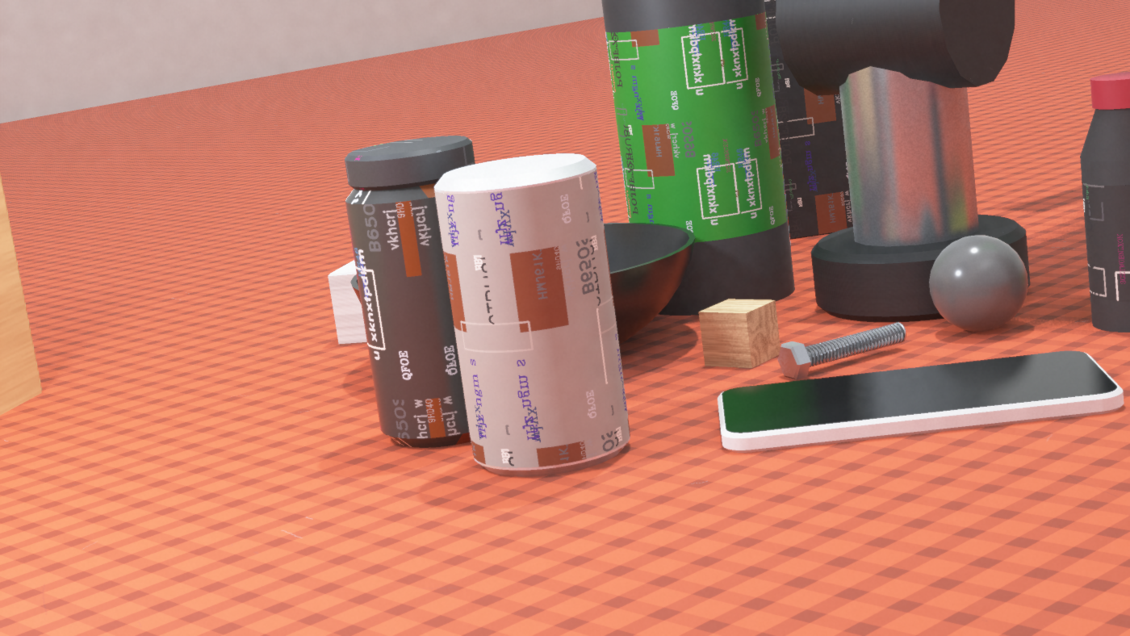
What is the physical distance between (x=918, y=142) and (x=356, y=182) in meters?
0.298

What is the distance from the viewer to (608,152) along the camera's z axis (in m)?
1.778

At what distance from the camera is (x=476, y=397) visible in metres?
0.750

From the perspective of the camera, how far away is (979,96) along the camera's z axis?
183.1 cm

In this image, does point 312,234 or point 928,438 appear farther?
point 312,234

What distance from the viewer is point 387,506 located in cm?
73.4

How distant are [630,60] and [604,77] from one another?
166.7 cm

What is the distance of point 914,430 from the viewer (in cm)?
73.4

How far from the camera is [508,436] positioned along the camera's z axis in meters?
0.743

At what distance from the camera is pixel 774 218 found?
1.010m

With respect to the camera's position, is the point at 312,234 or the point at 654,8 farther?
the point at 312,234

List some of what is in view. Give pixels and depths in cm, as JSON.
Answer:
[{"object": "phone", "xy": [915, 401], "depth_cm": 75.3}, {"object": "jar", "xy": [408, 286], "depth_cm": 79.0}]

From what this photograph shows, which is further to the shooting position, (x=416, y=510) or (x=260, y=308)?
(x=260, y=308)

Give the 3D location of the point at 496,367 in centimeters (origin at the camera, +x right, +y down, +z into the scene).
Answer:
(-2.7, 2.0, 73.8)

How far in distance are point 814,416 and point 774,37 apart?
1.544 ft

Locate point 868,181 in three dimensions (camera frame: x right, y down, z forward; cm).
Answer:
(15.4, -6.9, 94.2)

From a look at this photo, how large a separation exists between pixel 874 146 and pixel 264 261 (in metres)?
0.594

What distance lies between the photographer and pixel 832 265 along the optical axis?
94.4cm
